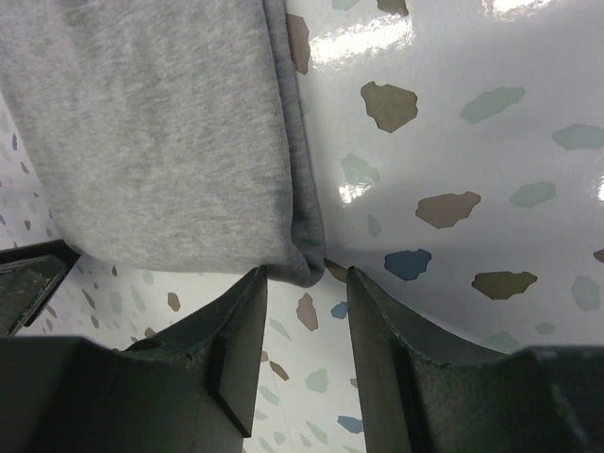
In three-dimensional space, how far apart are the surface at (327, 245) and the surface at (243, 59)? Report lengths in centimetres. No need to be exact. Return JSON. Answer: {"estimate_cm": 8}
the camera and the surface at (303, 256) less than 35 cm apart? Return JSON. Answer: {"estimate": true}
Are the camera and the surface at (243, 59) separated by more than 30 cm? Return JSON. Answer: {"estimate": false}
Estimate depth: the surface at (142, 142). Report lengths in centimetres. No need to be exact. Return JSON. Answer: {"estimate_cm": 17}
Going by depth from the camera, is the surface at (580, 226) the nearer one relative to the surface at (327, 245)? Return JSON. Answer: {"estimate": true}
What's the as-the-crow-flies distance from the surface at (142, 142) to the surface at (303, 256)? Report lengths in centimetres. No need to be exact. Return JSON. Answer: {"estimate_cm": 9}
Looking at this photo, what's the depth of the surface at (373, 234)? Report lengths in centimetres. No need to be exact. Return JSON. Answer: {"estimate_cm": 14}
